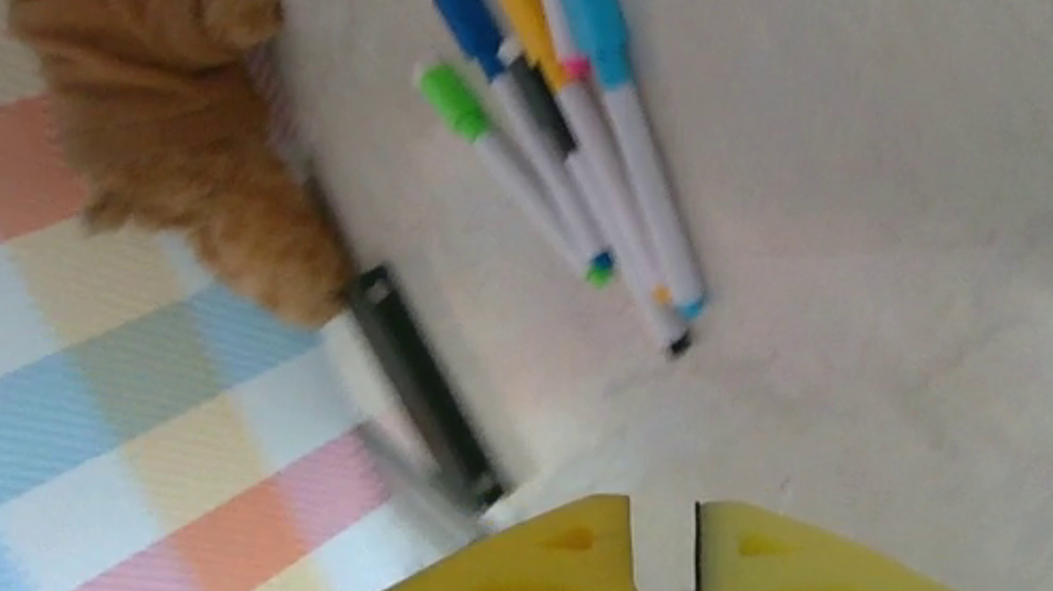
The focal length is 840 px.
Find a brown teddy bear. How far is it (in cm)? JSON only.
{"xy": [141, 37], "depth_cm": 41.1}
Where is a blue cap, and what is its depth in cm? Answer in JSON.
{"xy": [458, 1], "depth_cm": 27.2}
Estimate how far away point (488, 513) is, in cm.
54.5
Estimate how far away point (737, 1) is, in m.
0.20
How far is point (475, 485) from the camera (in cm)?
48.7
